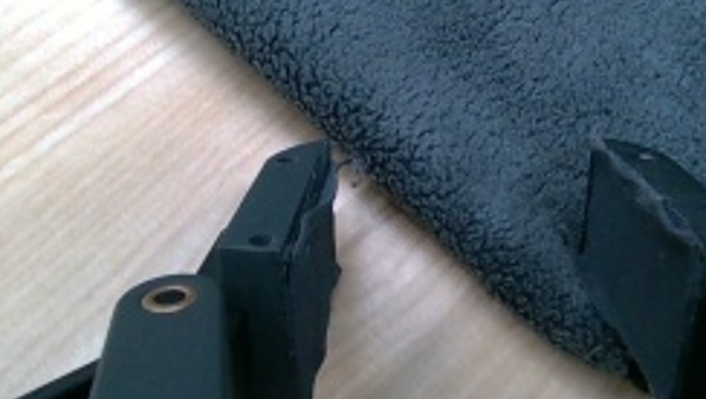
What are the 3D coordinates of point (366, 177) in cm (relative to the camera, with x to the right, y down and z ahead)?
(0.2, -0.4, 10.1)

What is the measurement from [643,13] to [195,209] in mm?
91

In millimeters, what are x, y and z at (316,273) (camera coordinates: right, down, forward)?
(-5, 10, 84)

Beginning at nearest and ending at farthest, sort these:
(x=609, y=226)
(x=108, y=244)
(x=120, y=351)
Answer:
1. (x=120, y=351)
2. (x=609, y=226)
3. (x=108, y=244)

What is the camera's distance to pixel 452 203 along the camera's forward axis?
9.6cm

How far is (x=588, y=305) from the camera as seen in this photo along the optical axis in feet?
0.293

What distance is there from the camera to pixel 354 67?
0.107m

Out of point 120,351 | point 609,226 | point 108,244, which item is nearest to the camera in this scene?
point 120,351

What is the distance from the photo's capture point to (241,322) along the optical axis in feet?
0.238

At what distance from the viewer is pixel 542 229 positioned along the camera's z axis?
0.308ft

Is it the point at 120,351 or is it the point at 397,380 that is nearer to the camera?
the point at 120,351

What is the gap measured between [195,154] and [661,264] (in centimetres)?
8.4

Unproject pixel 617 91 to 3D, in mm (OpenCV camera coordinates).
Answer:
(45, -19, 104)

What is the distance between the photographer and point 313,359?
0.270ft

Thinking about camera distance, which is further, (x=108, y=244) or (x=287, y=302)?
(x=108, y=244)

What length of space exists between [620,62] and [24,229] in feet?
0.362

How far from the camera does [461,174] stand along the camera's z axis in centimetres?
9.7

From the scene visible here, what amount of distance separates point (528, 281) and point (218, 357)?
1.91 inches

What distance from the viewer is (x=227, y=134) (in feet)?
0.402

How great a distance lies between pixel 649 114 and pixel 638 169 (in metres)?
0.024

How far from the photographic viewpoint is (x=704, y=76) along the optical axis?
10.5 cm

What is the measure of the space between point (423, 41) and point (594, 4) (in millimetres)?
34

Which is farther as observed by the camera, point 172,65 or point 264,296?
point 172,65
